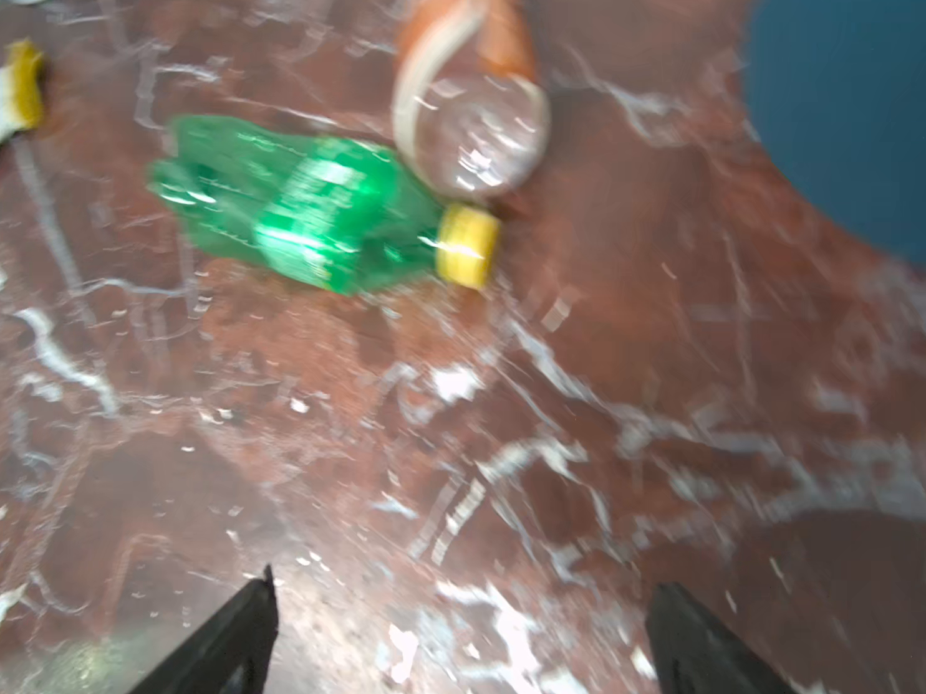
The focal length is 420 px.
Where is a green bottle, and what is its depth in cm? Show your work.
Pixel: (316, 207)
Edge pixels: (304, 281), (338, 137)
Size in the image = sqrt((338 - 304)^2 + (281 - 137)^2) = 148 px
True size: about 6.7 cm
Distance from the camera = focal length * true size / size in the image = 420 * 6.7 / 148 = 19.0 cm
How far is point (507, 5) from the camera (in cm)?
16.3
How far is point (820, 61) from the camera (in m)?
0.136
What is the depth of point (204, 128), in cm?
19.9
